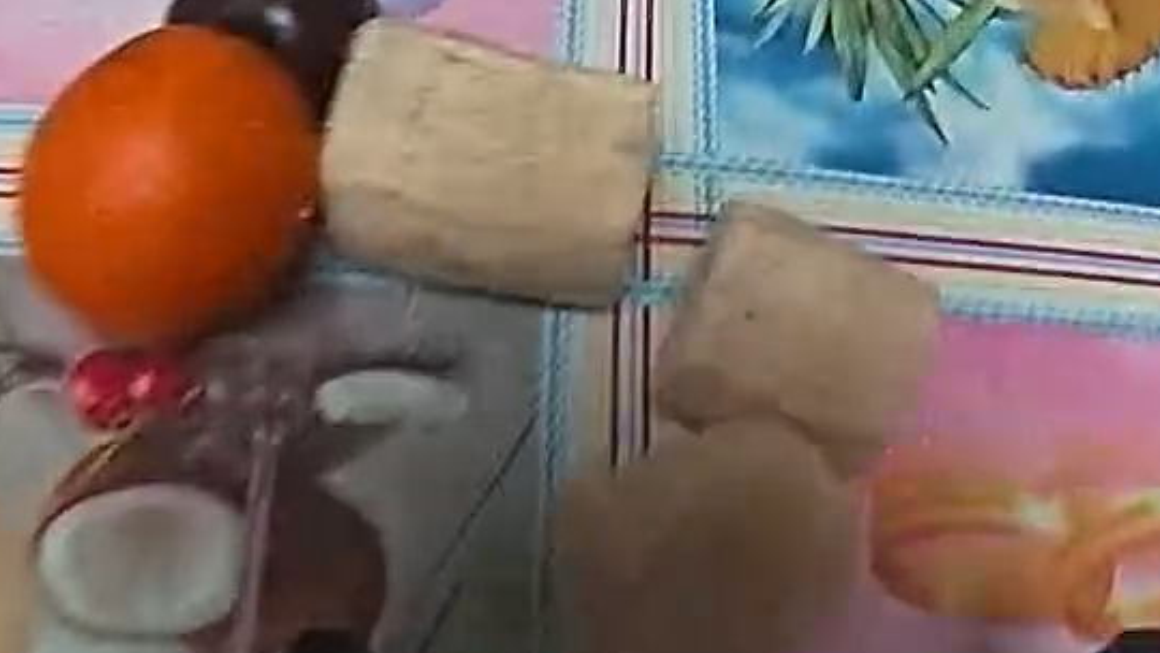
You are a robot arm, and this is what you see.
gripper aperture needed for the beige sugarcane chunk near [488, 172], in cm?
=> 3.5 centimetres.
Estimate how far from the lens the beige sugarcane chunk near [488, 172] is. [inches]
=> 5.5 inches.
